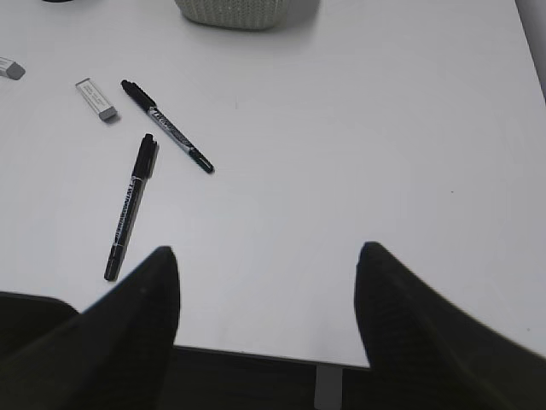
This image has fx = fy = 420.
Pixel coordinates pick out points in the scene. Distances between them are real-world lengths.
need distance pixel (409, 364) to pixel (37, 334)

12.1 in

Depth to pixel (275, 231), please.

14.0 in

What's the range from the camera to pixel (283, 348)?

12.2 in

